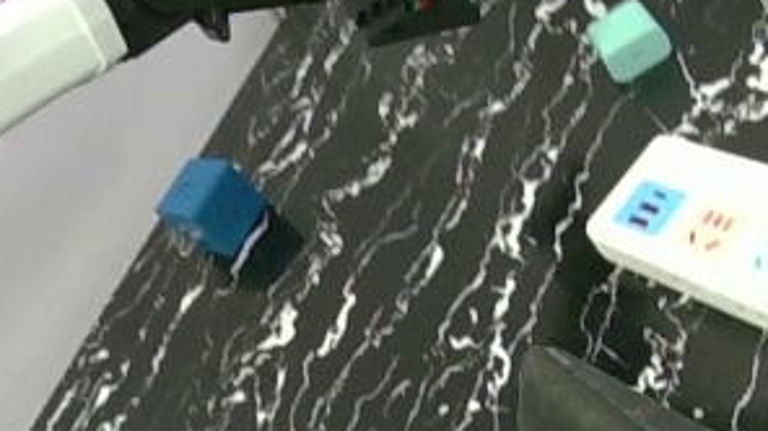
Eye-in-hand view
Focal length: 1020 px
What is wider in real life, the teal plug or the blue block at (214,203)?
the blue block
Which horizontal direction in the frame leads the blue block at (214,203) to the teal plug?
right
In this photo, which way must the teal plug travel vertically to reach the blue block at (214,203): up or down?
down
